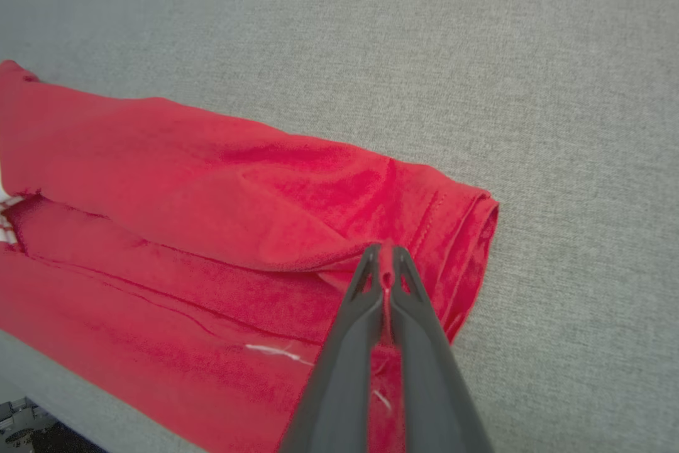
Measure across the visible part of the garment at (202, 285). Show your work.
Actual size ≈ 15.9 cm
Edge pixels: (168, 427), (243, 120)
Size in pixels = √((243 - 168)² + (427 - 120)²) = 316 px
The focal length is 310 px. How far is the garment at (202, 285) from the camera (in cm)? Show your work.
Depth = focal length × actual size / size in pixels = 310 × 15.9 / 316 = 15.6 cm
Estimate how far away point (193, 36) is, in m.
0.228
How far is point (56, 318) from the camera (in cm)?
16.8
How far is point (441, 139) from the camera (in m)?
0.163
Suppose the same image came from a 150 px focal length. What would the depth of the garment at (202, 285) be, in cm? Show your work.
Depth = focal length × actual size / size in pixels = 150 × 15.9 / 316 = 7.5 cm
